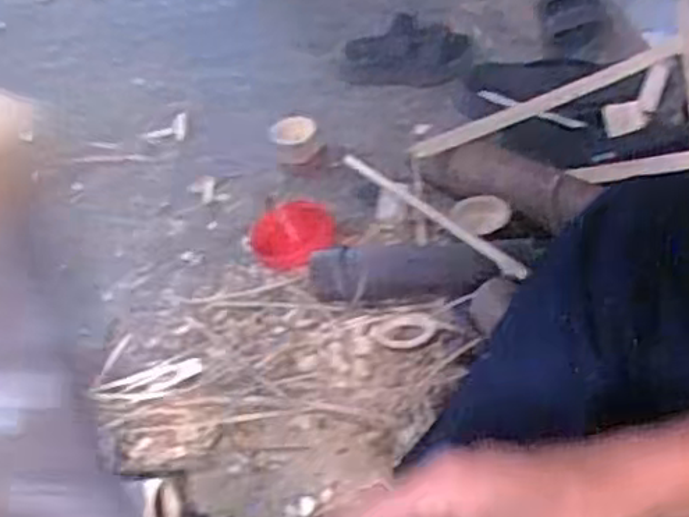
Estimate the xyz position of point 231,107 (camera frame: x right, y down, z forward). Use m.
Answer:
(-0.152, -0.205, 1.285)

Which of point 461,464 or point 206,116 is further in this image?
point 206,116

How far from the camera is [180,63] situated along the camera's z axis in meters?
1.351

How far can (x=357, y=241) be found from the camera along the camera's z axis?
1055mm

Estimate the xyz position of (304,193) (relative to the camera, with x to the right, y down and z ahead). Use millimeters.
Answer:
(-46, -78, 1110)

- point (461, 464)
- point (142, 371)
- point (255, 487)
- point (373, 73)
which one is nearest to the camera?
point (461, 464)

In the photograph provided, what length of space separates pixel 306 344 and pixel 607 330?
1.035 ft

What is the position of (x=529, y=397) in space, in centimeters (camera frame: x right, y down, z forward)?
(18.9, 14.2, 86.5)

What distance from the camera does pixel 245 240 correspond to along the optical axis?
42.46 inches

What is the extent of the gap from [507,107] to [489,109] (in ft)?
0.073

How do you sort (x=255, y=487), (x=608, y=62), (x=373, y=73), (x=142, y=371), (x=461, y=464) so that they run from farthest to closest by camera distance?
(x=373, y=73) > (x=608, y=62) > (x=142, y=371) > (x=255, y=487) > (x=461, y=464)

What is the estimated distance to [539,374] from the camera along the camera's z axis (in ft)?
2.814

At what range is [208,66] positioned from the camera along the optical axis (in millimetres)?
1347

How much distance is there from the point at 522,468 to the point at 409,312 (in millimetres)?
561

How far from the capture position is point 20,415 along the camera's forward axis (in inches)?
8.38

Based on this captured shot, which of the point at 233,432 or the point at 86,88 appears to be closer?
the point at 233,432

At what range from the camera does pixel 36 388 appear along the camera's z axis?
0.699ft

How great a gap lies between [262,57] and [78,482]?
117.2 cm

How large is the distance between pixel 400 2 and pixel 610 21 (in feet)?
1.086

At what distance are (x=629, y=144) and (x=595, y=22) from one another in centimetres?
23.6

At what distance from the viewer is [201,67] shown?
1.345 metres

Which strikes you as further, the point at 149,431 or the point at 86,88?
the point at 86,88

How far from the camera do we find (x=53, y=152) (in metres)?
1.210
